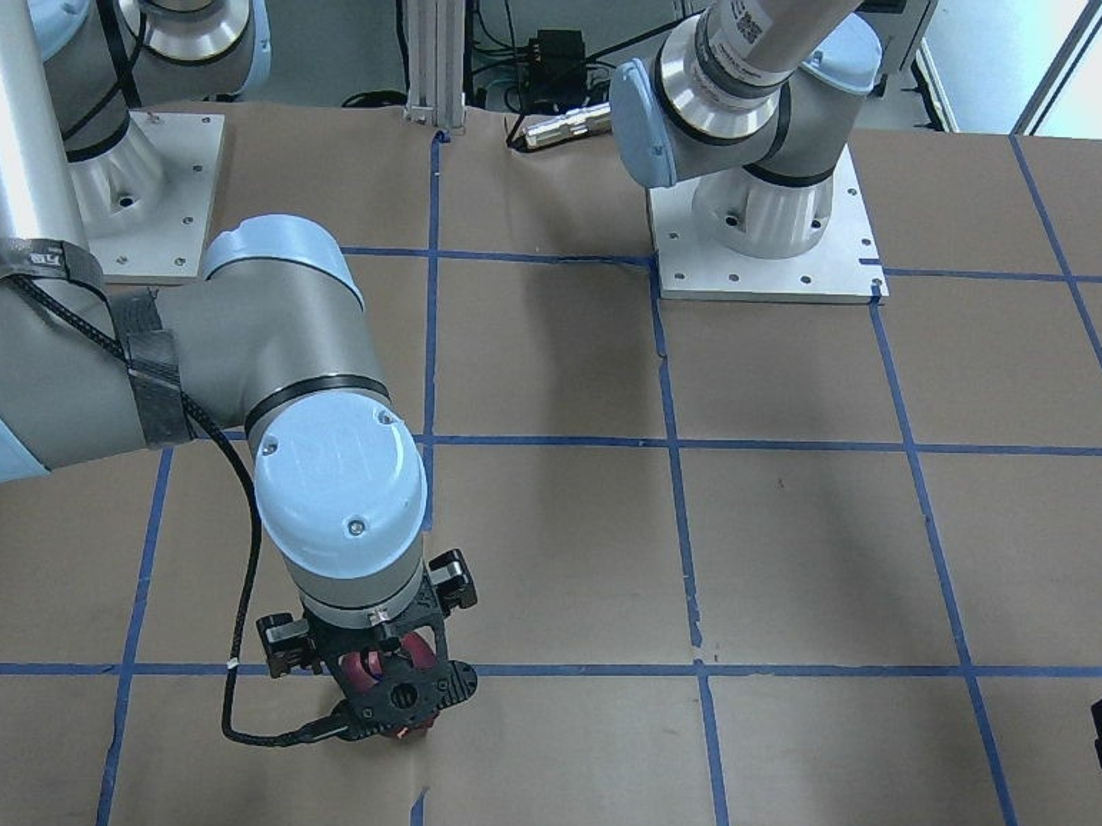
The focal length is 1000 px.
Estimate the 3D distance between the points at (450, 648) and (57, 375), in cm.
46.4
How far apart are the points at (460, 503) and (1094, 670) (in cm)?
58.4
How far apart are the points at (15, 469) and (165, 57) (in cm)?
58.7
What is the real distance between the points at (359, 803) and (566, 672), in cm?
20.4
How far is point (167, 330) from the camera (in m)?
0.48
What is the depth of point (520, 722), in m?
0.83
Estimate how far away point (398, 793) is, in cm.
79.8
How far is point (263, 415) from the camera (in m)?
0.50
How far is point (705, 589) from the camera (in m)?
0.90
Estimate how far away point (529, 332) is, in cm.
104.2
